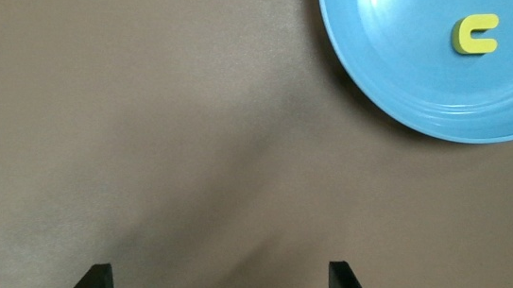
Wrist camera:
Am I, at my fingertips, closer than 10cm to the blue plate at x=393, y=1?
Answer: No
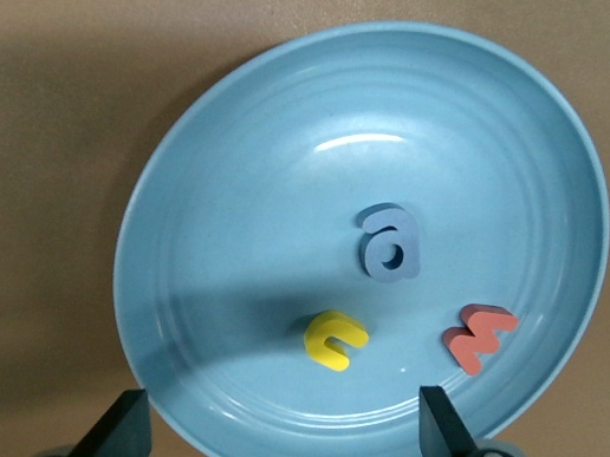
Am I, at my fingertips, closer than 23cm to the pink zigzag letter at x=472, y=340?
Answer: Yes
